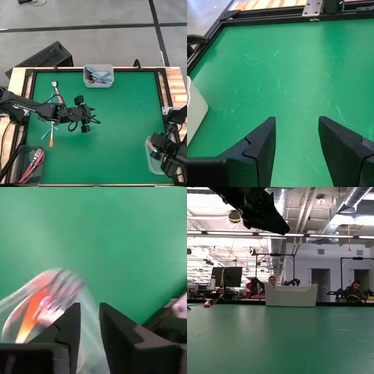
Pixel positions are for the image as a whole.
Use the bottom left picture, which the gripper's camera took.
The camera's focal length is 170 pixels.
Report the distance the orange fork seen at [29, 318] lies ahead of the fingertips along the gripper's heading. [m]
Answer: Looks like 0.075m.
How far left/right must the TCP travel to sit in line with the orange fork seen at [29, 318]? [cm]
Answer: 6.4cm left, approximately.
